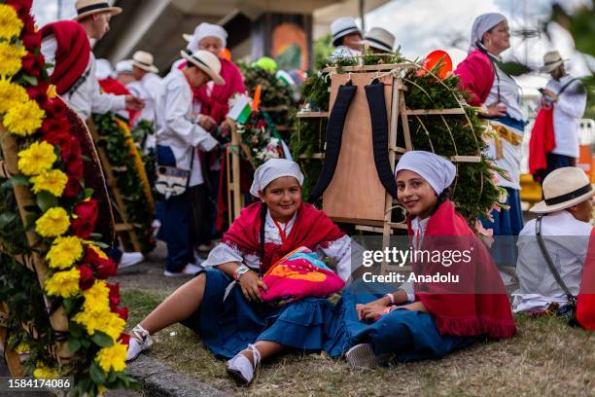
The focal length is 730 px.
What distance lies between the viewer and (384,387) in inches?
128

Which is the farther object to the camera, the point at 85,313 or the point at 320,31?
the point at 320,31

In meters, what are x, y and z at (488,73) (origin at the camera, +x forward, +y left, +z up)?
(5.47, -1.44, 0.94)

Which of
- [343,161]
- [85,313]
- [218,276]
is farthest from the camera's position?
[343,161]

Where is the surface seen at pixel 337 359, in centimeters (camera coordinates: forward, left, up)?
(369, -21, -82)

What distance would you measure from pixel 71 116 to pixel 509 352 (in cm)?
256

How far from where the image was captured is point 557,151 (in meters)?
7.46

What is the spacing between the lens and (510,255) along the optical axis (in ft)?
18.4

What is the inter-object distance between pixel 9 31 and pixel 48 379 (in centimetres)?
140

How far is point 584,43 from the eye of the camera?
3.53 feet

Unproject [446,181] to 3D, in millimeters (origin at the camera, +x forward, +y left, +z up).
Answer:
(3760, -773, 88)

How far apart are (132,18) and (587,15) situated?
2587 centimetres

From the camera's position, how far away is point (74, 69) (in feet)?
17.5

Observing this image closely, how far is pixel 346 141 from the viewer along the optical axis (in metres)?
4.81

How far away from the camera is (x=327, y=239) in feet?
13.7

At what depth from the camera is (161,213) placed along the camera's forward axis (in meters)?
6.69

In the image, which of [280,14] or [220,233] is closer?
[220,233]

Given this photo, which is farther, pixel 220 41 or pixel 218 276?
pixel 220 41

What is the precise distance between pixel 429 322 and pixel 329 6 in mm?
17420

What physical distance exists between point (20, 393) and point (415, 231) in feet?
7.06

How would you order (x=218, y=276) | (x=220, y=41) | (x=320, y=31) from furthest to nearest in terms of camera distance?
(x=320, y=31) > (x=220, y=41) > (x=218, y=276)

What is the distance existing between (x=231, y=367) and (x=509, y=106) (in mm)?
3207

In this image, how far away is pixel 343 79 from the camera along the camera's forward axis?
191 inches
